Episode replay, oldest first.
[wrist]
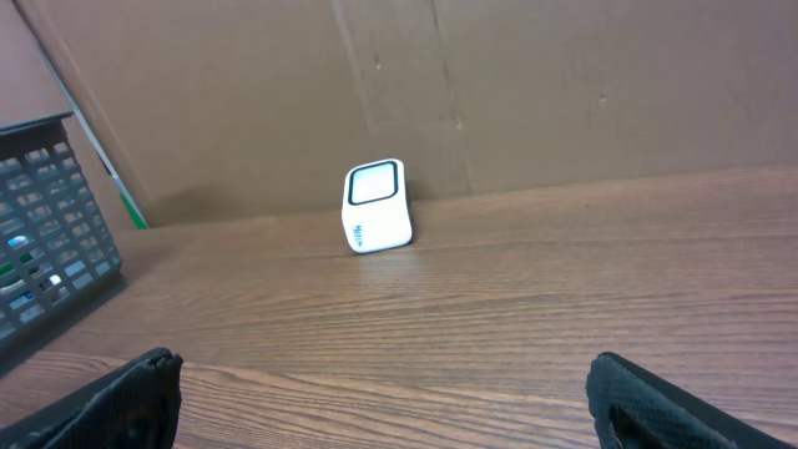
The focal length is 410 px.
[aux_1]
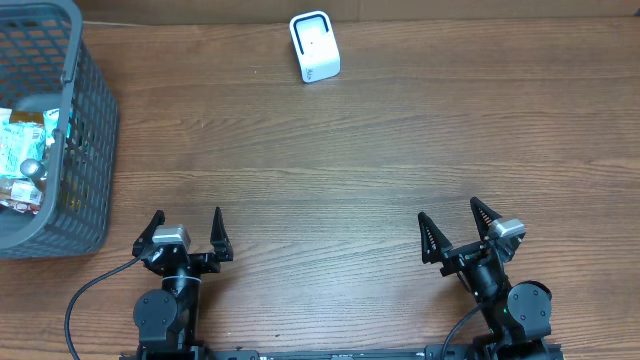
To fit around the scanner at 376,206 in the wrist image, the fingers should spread 90 mm.
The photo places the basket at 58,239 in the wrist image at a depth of 573 mm.
